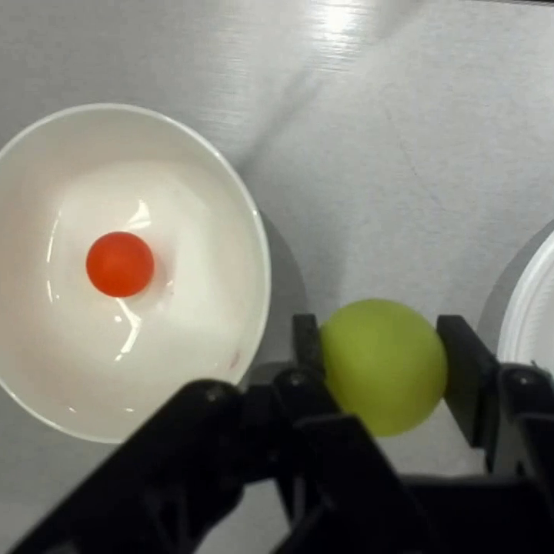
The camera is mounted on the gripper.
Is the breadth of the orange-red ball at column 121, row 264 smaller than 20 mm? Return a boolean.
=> False
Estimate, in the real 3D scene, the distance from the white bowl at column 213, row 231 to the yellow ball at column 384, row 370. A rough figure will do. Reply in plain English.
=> Measured in 3D, the distance from the white bowl at column 213, row 231 to the yellow ball at column 384, row 370 is 207 mm.
